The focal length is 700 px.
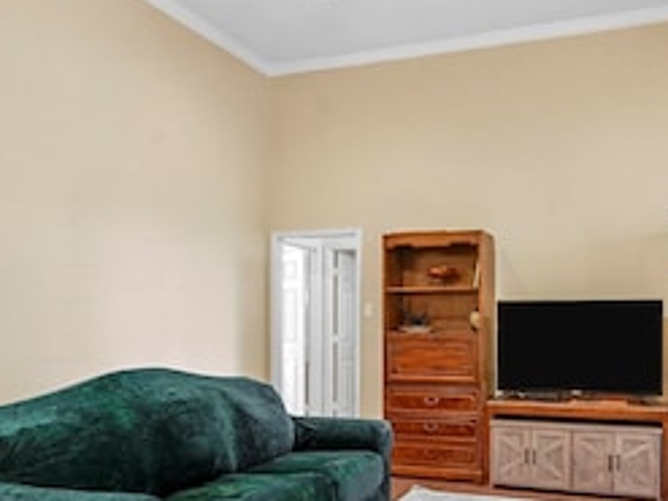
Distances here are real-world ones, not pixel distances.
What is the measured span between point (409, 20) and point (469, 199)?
58.6 inches

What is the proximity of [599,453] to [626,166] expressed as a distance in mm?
2236

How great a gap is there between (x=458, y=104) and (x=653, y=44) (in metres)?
1.58

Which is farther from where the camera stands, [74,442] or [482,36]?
[482,36]

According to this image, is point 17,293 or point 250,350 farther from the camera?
point 250,350

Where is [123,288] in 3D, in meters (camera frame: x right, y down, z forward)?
(-1.43, 0.29, 5.04)

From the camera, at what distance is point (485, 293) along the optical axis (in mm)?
5597

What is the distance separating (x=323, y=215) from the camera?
6569 mm

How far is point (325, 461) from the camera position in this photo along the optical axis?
3.66 metres

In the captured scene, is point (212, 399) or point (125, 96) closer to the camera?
point (212, 399)

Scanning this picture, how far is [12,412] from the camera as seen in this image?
3.05m

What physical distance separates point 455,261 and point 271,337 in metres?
1.87

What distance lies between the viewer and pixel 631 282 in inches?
208

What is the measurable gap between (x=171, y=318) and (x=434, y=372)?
208 cm

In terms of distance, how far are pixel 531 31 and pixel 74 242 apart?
12.6 feet

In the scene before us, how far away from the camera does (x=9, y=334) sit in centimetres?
416

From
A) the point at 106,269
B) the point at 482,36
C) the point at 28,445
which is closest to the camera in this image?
the point at 28,445

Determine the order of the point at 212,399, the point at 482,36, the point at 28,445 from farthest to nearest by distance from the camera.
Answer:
1. the point at 482,36
2. the point at 212,399
3. the point at 28,445

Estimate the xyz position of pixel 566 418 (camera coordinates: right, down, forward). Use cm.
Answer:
(172, 124, 490)

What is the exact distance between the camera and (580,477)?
4.79 meters

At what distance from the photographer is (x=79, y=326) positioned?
4640 mm

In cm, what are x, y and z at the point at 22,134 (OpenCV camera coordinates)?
(-176, -64, 437)

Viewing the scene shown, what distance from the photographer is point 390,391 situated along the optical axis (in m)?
5.65
